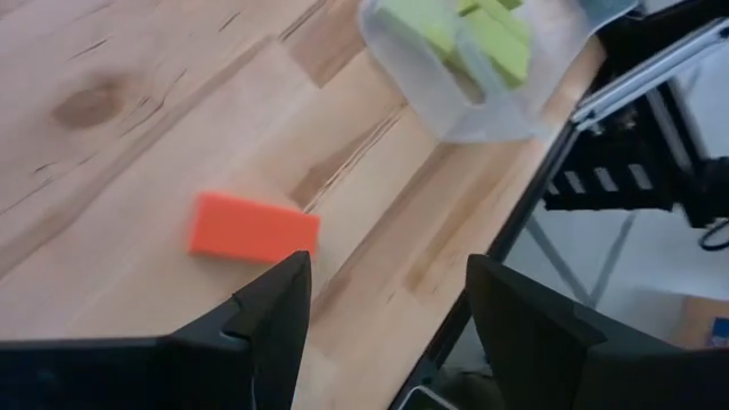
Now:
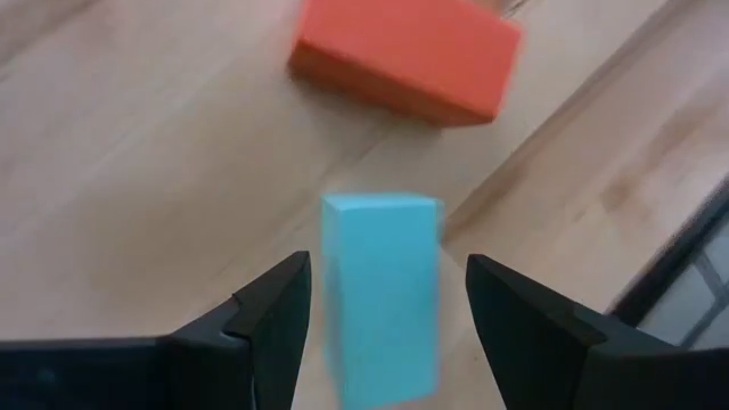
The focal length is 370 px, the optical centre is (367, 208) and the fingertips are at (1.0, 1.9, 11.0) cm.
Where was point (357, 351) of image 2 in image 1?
out of view
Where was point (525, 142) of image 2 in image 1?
[346, 261]
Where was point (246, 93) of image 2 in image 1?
[160, 269]
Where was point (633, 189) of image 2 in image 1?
[424, 274]
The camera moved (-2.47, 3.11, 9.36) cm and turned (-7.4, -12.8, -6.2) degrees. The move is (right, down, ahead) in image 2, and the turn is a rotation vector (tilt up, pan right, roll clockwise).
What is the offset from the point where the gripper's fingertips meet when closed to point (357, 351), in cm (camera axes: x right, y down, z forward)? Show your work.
Match in image 1: out of view, so can't triangulate
Depth by eye ≈ 10.5 cm
Right of the camera = (x - centre x) · depth / focal length = (357 - 367) · 10.5 / 370 = -0.3 cm
Down from the camera = (y - centre y) · depth / focal length = (351 - 208) · 10.5 / 370 = 4.1 cm
From the fingertips = (right, down, depth) - fingertips = (-0.3, 4.1, 10.5) - (1.0, 1.9, 11.0) = (-1.3, 2.2, -0.5) cm
Between the fingers? no
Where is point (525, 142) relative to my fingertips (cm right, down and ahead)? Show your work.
Match in image 1: (346, 261)
Lens distortion: small
Without the rotation = (346, 261) rotated by (7.4, 12.8, 6.2) degrees = (426, 215)
Disparity in x = 426 - 525 = -99 px
Pixels from centre = 426 - 367 = 59 px
Depth = (focal length · move right - pixels from centre · move ahead) / disparity = (370 · (-2.47) - 59 · 9.36) / (-99) = (-913.9 - 552.24) / (-99) = -1466.14 / (-99) = 14.8 cm
Right of the camera = (x - centre x) · depth / focal length = (525 - 367) · 14.8 / 370 = 6.3 cm
Down from the camera = (y - centre y) · depth / focal length = (142 - 208) · 14.8 / 370 = -2.6 cm
From the fingertips = (right, down, depth) - fingertips = (6.3, -2.6, 14.8) - (1.0, 1.9, 11.0) = (5.3, -4.5, 3.8) cm
Between the fingers? no
